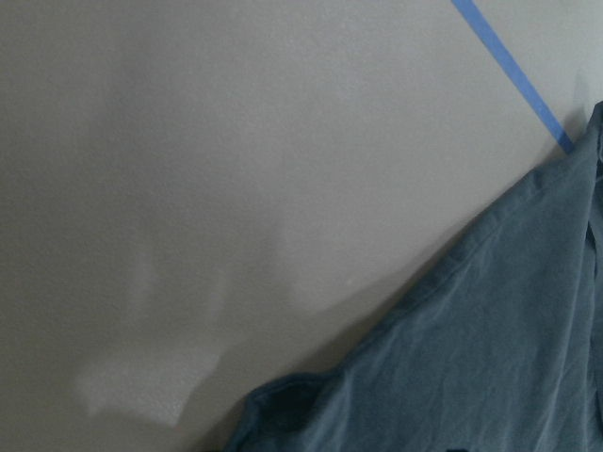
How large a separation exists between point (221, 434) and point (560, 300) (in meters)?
0.211

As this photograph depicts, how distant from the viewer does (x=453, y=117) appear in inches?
8.07

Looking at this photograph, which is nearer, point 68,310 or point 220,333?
point 68,310

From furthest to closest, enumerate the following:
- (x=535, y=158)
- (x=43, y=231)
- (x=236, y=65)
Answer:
1. (x=535, y=158)
2. (x=236, y=65)
3. (x=43, y=231)

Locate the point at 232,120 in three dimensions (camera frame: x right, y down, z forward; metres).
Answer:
(-0.022, -0.034, 0.138)

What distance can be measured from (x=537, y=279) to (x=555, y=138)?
87 mm

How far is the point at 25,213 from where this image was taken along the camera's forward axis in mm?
108

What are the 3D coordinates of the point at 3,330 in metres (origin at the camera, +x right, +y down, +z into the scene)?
(-0.074, 0.025, 0.108)

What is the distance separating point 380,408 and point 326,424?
0.032m

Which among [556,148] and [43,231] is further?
[556,148]

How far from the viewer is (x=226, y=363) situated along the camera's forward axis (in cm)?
14.7

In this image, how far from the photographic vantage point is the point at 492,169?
0.749 feet

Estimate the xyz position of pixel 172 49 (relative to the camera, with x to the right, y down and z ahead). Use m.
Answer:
(-0.037, -0.051, 0.125)

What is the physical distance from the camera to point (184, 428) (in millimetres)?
140

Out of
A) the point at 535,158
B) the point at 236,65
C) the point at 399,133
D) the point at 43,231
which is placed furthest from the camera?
the point at 535,158

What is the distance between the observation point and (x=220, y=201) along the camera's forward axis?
0.139 meters

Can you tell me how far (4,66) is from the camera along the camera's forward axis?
0.102 meters

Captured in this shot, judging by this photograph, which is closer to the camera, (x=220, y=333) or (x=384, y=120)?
(x=220, y=333)

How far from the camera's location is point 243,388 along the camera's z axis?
0.498 feet

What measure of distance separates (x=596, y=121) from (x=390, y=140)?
176 mm

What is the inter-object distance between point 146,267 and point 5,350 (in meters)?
0.039

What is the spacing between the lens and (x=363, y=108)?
0.561 ft

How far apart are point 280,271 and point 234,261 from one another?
0.75 inches
